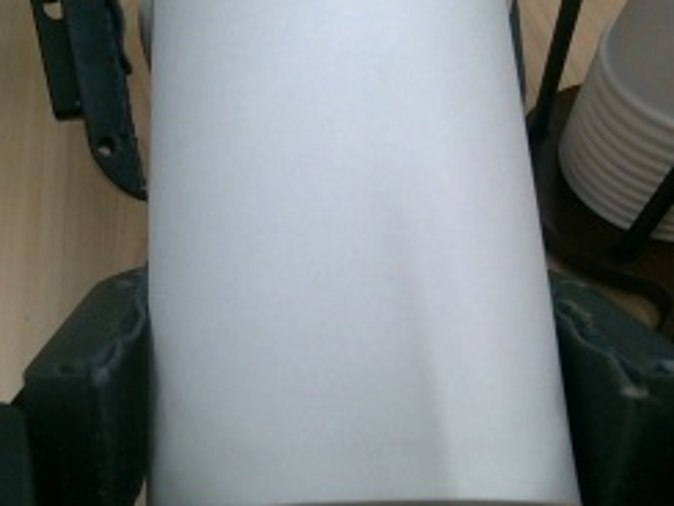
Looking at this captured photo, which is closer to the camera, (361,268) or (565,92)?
(361,268)

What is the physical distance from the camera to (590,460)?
0.254 feet

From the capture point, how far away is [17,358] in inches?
8.44

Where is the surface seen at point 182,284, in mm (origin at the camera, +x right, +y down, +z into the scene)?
(-21, 4, 78)

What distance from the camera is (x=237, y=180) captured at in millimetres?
77

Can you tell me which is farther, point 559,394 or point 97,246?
point 97,246

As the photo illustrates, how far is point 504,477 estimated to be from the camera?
70 millimetres

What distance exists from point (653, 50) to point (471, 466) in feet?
0.538

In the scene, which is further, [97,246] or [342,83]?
[97,246]

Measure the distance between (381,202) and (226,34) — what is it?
0.033 m

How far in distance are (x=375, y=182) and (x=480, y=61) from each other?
0.027m

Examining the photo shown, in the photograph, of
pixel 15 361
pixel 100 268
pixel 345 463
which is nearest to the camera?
pixel 345 463

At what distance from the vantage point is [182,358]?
7.5cm

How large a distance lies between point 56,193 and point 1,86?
0.301 feet

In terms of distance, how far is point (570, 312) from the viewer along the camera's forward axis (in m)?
0.088

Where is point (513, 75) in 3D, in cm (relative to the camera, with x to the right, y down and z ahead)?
(2.7, -2.7, 9.5)

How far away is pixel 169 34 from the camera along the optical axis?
9.2 centimetres

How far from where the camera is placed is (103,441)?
2.58 inches

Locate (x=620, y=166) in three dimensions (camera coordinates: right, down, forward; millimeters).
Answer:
(95, -29, 212)

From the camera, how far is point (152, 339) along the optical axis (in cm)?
8.0

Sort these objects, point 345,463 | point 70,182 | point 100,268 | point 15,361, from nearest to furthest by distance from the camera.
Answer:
1. point 345,463
2. point 15,361
3. point 100,268
4. point 70,182

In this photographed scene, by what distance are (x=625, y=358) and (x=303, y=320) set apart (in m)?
0.039

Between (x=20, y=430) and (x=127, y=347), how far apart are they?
0.016 metres
